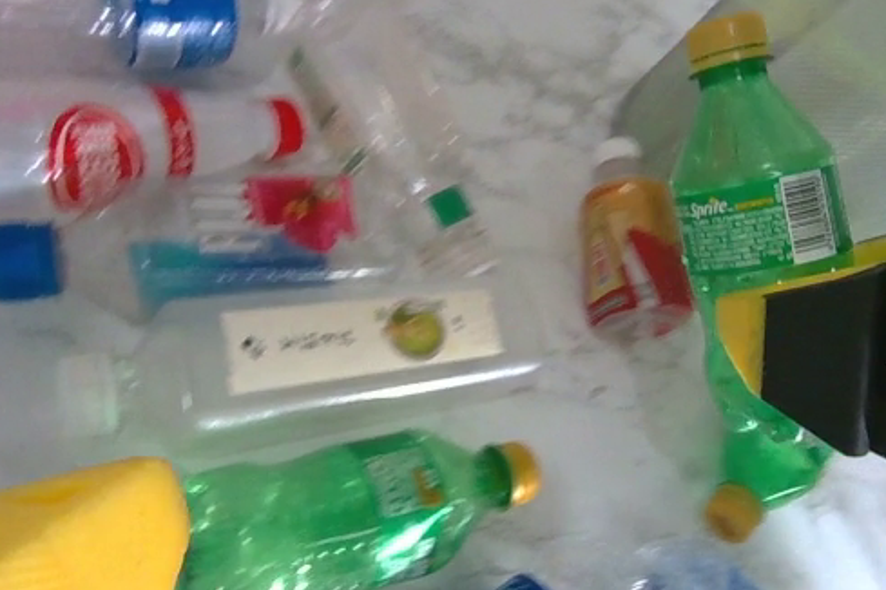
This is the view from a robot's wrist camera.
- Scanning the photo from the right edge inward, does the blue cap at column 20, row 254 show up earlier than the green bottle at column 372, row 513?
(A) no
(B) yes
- A
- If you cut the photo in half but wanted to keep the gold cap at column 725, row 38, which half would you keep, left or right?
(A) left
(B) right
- B
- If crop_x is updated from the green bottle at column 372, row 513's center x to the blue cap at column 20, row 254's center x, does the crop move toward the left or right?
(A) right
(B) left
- B
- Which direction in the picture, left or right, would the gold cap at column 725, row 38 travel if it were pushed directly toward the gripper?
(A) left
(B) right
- A
